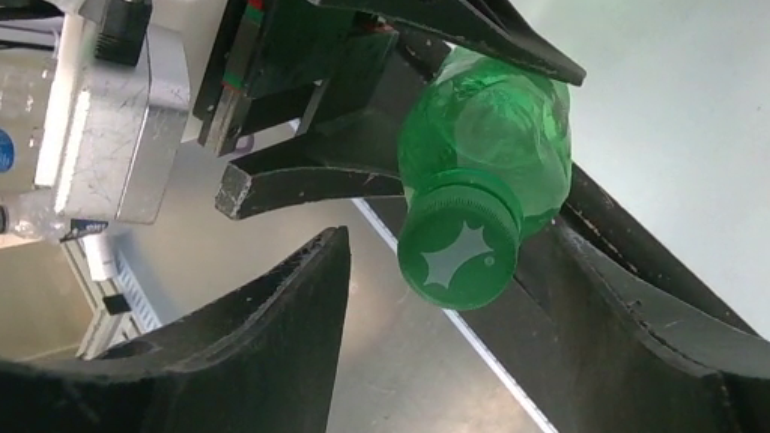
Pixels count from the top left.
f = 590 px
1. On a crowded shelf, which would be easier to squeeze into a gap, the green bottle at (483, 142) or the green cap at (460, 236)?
the green cap
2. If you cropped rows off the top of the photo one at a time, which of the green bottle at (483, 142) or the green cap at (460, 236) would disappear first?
the green bottle
